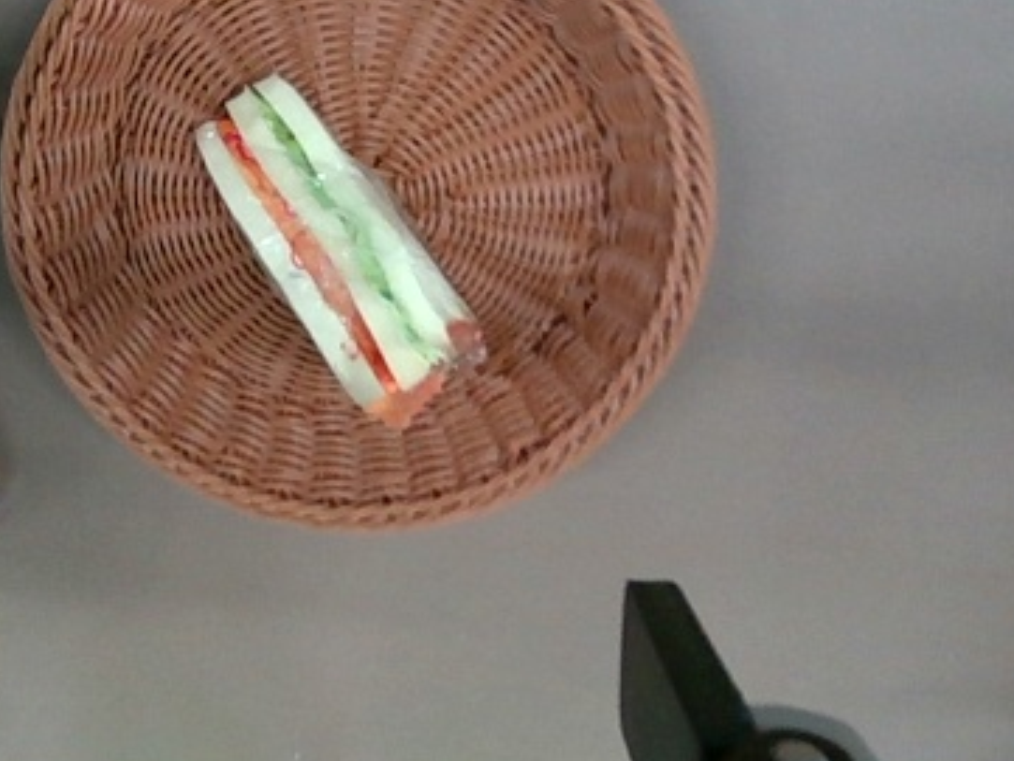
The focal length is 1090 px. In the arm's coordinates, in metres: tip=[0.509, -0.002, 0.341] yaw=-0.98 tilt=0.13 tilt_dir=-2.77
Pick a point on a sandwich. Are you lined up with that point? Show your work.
Sandwich: pixel (332, 248)
Spot straight below the gripper: (378, 166)
Offset right in the picture ≈ -0.016 m
Offset up in the picture ≈ -0.023 m
Picture right, in the arm's axes = (cos(yaw), sin(yaw)) = (cos(-0.98), sin(-0.98)) = (0.557, -0.830)
Picture up, in the arm's axes = (-sin(yaw), cos(yaw)) = (0.830, 0.557)
Move = offset right * picture right + offset up * picture up = -0.016 * (0.557, -0.830) + (-0.023) * (0.830, 0.557) = (-0.028, 0.000) m
Target = tip + move = (0.509, -0.002) + (-0.028, 0.000) = (0.481, -0.002) m
Length of the move = sqrt((-0.028)^2 + 0.000^2) = 0.028 m
Lined up (within 0.02 m)? 0.028 >= 0.02, so no
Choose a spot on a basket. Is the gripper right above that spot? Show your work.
Basket: pixel (554, 60)
Spot straight below the gripper: (378, 166)
Offset right in the picture ≈ 0.074 m
Offset up in the picture ≈ 0.039 m
Picture right, in the arm's axes = (cos(yaw), sin(yaw)) = (cos(-0.98), sin(-0.98)) = (0.557, -0.830)
Picture up, in the arm's axes = (-sin(yaw), cos(yaw)) = (0.830, 0.557)
Move = offset right * picture right + offset up * picture up = 0.074 * (0.557, -0.830) + 0.039 * (0.830, 0.557) = (0.074, -0.040) m
Target = tip + move = (0.509, -0.002) + (0.074, -0.040) = (0.583, -0.042) m
Length of the move = sqrt(0.074^2 + (-0.040)^2) = 0.084 m
Lined up (within 0.02 m)? 0.084 >= 0.02, so no
